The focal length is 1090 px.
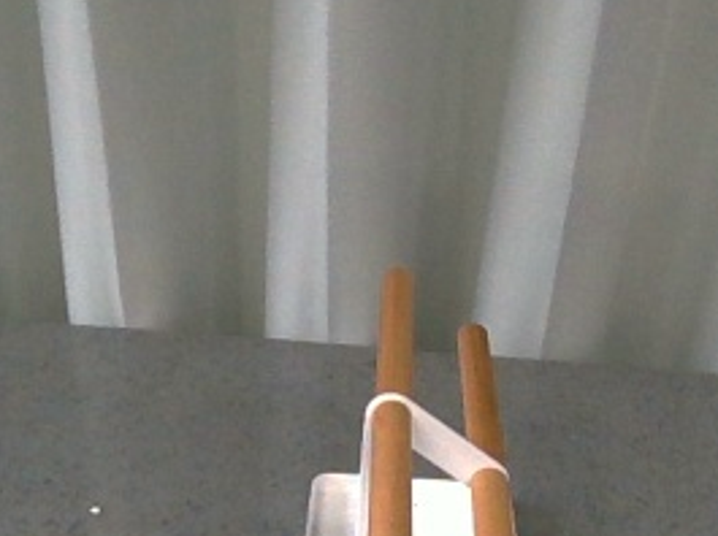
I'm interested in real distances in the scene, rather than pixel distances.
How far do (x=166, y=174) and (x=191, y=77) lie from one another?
0.210ft

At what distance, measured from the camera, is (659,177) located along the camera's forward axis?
70.2cm

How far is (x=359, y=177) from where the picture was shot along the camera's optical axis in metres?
0.69

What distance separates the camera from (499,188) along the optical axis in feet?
2.32

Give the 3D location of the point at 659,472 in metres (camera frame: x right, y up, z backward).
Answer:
(0.175, -0.119, -0.624)

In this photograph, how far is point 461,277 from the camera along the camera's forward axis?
75.3cm

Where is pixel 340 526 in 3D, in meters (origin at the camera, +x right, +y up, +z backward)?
(-0.010, -0.134, -0.549)

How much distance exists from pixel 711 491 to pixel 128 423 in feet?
1.12

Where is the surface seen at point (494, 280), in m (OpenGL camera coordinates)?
(0.091, -0.010, -0.739)

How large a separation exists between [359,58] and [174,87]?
0.401 ft

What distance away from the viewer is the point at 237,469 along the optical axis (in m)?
0.60

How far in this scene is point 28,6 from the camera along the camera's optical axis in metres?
0.69

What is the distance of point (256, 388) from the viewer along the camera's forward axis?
68.1 cm

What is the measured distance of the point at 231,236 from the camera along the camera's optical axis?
763 millimetres

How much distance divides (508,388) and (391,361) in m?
0.28

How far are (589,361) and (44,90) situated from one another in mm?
406

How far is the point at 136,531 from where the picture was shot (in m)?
0.54
